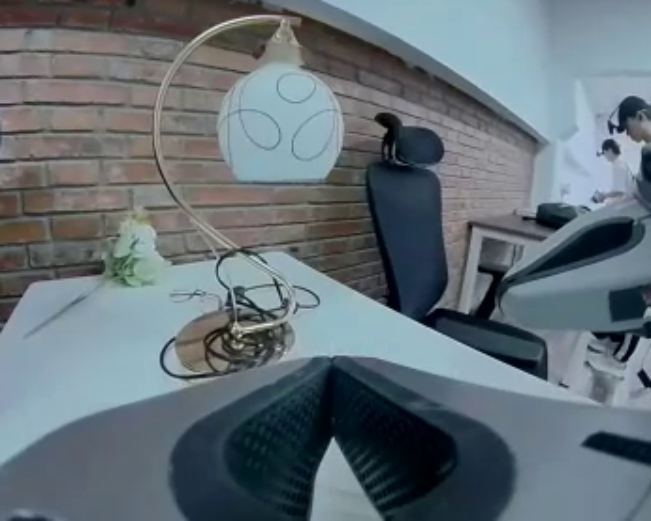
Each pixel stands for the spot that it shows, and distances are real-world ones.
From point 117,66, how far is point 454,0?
1.272 meters

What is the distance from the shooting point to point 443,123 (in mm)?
1178

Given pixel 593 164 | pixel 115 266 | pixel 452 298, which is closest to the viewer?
pixel 115 266

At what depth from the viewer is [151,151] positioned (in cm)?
56.0

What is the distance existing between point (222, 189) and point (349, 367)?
26.87 inches

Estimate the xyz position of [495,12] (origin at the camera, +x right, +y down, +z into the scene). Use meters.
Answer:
(0.945, -1.342, 1.049)

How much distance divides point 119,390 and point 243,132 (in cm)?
29.9

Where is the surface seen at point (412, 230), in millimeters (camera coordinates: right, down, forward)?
(274, -91, 857)

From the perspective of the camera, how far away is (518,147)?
187.3cm

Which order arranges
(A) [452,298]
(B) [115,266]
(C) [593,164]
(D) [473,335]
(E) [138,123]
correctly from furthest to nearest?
(C) [593,164] → (A) [452,298] → (D) [473,335] → (E) [138,123] → (B) [115,266]

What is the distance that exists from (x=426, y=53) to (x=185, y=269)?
103.2 centimetres

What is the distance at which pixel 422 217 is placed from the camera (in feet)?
2.984

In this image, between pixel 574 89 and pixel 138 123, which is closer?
pixel 138 123

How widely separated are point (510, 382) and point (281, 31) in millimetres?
490

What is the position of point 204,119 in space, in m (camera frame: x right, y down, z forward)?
(-0.301, -0.338, 0.607)

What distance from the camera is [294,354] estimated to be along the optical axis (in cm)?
35.7

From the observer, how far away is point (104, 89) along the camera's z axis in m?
0.456

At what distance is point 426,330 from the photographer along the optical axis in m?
0.427

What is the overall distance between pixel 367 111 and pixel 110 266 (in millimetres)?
887

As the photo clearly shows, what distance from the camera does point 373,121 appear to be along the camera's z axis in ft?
3.025

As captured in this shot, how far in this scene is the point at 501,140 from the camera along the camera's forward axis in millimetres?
1629

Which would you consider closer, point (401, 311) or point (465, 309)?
point (401, 311)

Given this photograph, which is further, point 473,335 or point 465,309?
point 465,309
